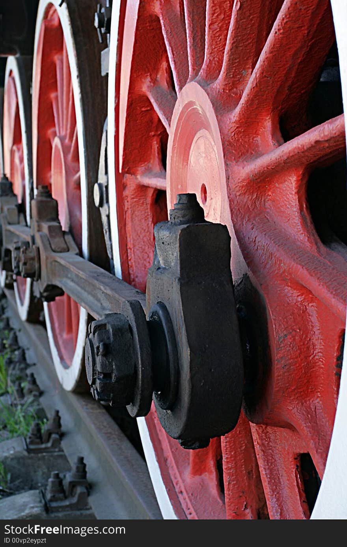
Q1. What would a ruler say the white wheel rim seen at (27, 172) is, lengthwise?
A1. 116 centimeters.

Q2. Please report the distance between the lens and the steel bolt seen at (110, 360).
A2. 183 centimeters.

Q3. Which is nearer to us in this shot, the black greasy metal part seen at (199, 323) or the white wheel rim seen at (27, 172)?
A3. The black greasy metal part.

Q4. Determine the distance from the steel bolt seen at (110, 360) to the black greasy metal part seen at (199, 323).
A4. 19 centimeters.

